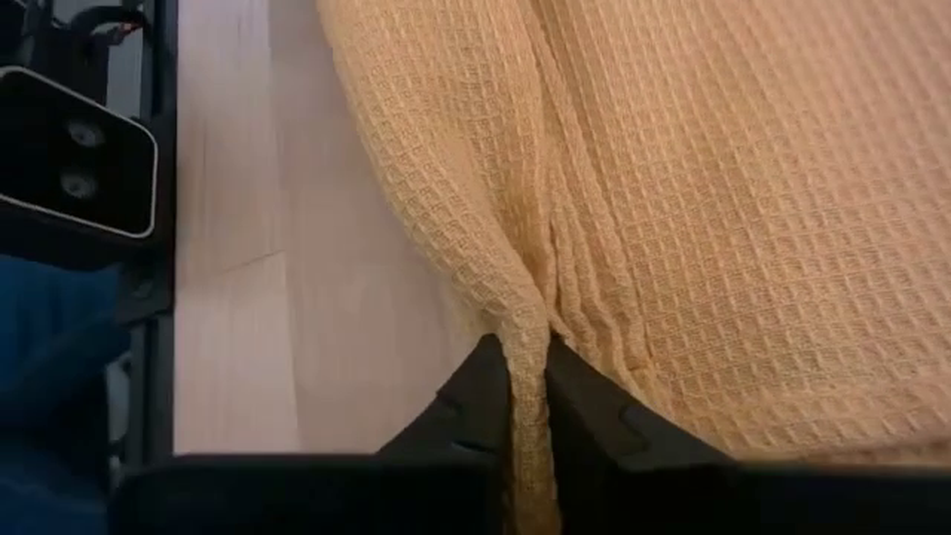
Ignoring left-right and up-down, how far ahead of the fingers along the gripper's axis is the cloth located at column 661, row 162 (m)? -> Approx. 0.01 m
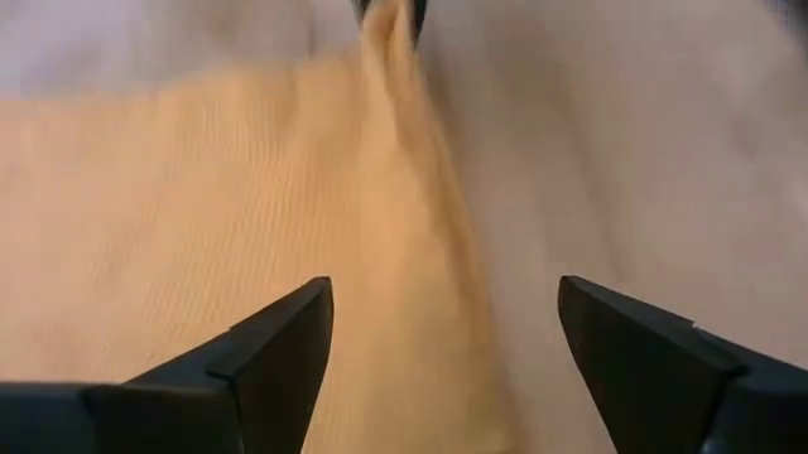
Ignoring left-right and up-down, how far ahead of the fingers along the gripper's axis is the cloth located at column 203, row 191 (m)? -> Approx. 0.09 m
